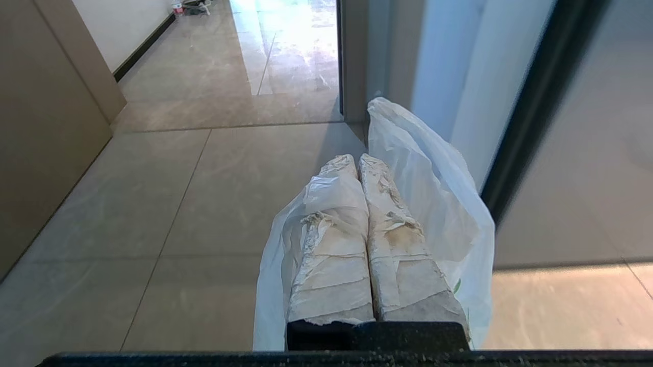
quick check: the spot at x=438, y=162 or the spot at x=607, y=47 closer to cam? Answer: spot at x=438, y=162
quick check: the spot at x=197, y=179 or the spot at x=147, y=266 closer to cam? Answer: spot at x=147, y=266
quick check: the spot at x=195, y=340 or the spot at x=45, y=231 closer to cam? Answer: spot at x=195, y=340
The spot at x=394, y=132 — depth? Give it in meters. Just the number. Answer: 0.249
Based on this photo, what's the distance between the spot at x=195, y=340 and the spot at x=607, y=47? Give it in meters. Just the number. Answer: 0.923
